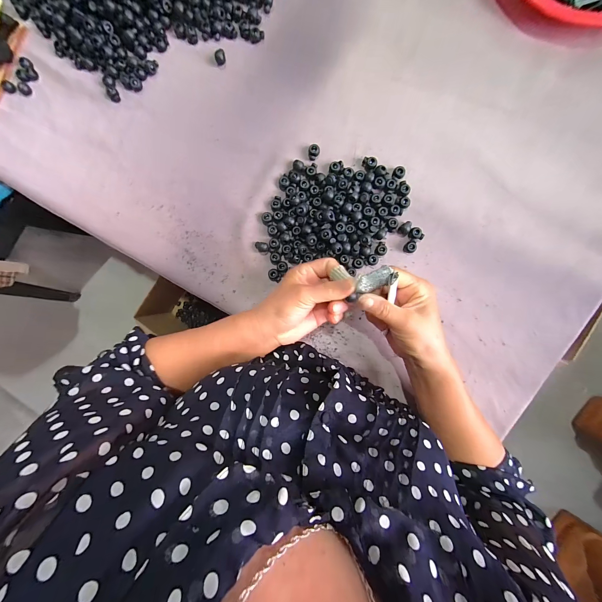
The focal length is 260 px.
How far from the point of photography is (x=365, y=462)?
20.6cm

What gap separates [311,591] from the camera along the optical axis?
14.4 centimetres

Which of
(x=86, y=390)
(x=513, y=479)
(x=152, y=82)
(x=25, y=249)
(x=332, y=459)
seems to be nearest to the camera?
(x=332, y=459)

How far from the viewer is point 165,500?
14.6 centimetres

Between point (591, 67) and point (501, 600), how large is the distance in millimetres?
568

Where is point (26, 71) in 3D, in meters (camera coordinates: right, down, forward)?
(-0.415, -0.347, 0.390)

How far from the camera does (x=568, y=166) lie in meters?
0.33

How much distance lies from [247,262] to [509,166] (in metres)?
0.37

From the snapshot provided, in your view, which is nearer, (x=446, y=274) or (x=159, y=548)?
(x=159, y=548)

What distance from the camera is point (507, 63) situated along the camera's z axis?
1.118 feet

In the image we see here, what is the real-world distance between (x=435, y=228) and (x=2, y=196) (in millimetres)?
991

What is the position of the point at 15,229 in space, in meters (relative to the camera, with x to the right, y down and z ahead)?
(-0.767, -0.193, 0.694)

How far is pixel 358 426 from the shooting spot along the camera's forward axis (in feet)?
0.75

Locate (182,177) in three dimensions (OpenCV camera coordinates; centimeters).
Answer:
(-17.7, -18.5, 38.6)

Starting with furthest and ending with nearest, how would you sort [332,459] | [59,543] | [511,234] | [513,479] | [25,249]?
[25,249] → [511,234] → [513,479] → [332,459] → [59,543]

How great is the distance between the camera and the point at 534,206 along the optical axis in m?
0.34

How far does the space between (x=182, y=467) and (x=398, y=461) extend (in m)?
0.17

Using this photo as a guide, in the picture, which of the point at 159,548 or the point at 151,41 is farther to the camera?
the point at 151,41

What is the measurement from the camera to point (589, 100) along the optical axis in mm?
329

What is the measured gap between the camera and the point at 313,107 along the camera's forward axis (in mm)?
360

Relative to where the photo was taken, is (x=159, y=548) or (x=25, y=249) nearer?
(x=159, y=548)

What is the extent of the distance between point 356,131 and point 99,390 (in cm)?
43.6

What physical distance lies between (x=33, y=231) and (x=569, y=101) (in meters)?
1.43
